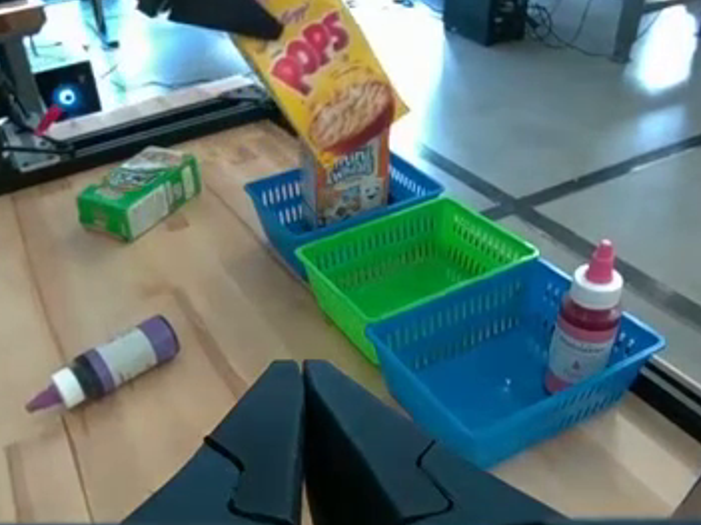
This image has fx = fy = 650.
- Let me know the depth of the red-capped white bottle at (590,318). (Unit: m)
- Somewhere near 0.414 m.
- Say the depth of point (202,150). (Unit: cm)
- I'd estimate 80.9 cm.
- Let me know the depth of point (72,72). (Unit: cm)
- 228.3 cm or so.
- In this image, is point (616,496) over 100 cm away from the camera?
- No.
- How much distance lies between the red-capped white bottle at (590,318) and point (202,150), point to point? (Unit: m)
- Approximately 0.543 m.
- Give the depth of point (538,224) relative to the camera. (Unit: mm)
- Somewhere near 2188 mm.
